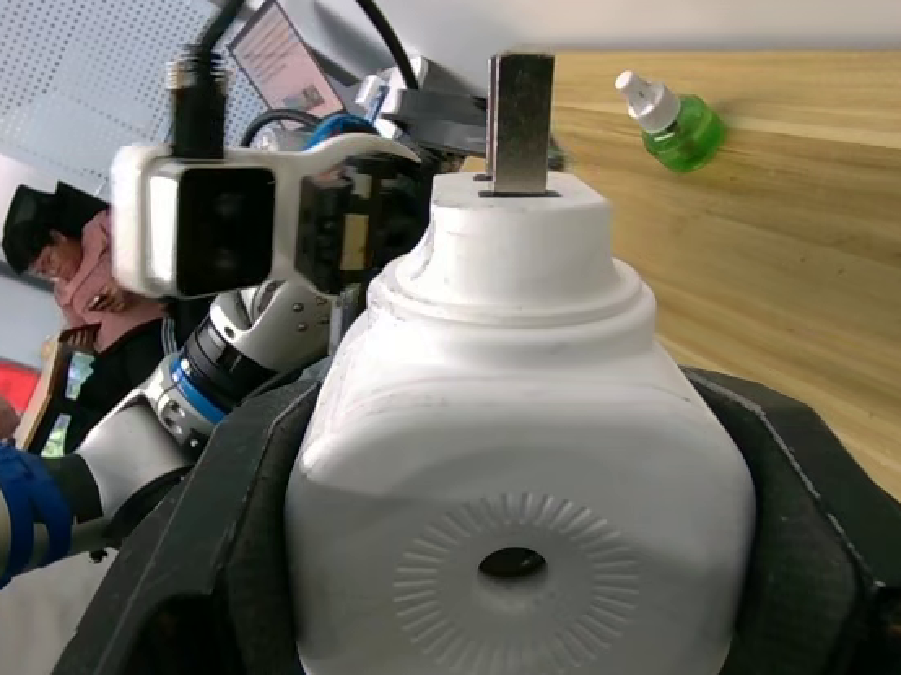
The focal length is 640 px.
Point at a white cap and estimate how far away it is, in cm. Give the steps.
Pixel: (651, 101)
Endpoints: (621, 74), (671, 123)
Size in the image = √((671 - 621)² + (123 - 74)²) = 70 px
Real size ≈ 4.6 cm
Distance from the camera = focal length × real size / size in the image = 640 × 4.6 / 70 = 42.1 cm
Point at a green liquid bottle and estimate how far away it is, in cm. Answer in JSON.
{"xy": [683, 134], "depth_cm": 41.4}
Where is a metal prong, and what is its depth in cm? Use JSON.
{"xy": [521, 77], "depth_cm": 7.5}
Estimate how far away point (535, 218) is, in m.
0.068
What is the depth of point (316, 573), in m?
0.074
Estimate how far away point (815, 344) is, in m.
0.321
